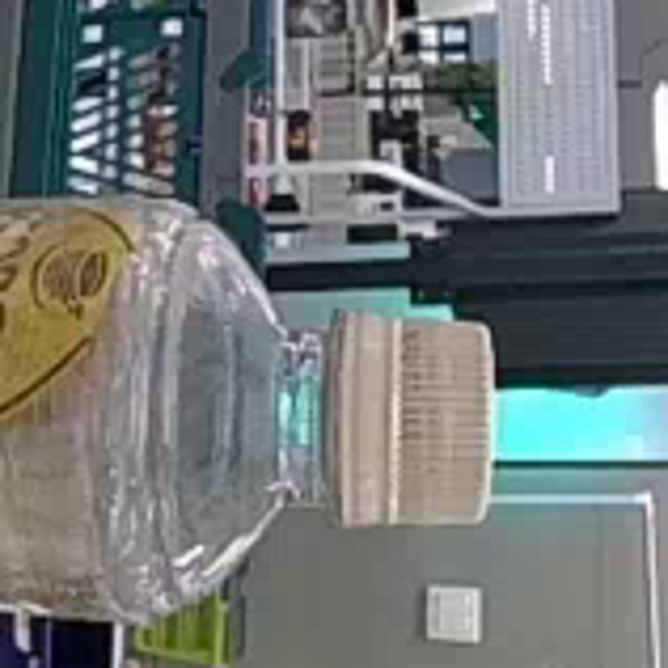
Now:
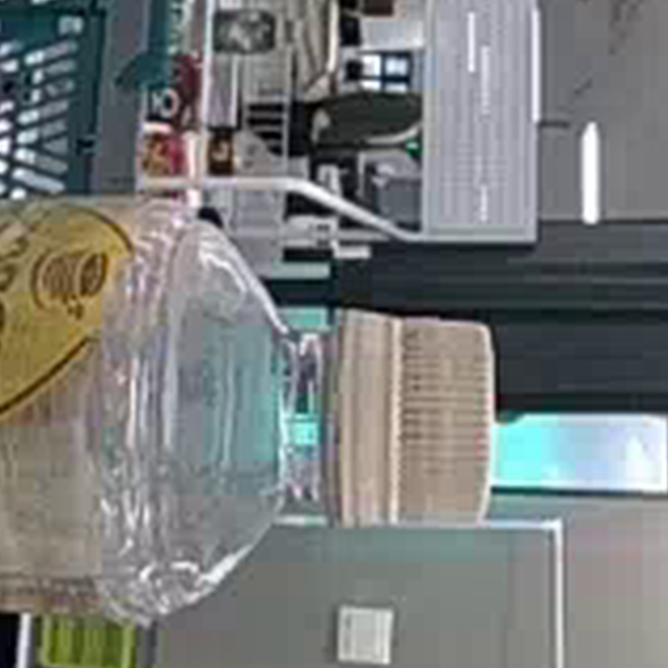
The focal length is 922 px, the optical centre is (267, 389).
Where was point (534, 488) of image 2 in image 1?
[622, 461]
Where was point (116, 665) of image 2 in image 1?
[209, 649]
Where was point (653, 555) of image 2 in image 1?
out of view
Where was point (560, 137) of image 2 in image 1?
[630, 97]
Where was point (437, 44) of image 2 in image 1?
[509, 15]
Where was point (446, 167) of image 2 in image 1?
[522, 139]
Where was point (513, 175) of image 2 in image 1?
[593, 143]
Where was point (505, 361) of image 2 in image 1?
[592, 334]
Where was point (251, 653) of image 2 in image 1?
[340, 633]
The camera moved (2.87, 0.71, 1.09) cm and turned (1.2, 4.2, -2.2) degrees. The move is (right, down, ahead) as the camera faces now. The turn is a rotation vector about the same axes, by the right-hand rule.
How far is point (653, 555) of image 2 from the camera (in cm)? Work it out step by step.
Same point in image 1: out of view, so can't triangulate
Depth ~ 208.0 cm
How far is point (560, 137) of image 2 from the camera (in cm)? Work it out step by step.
Same point in image 1: (630, 97)
Lens distortion: small
Corrected for the turn = (630, 97) rotated by (-1.2, -4.2, 2.2) degrees = (562, 138)
Parallax in x = 562 - 560 = 2 px, too small to triangulate
Depth ~ 622.6 cm
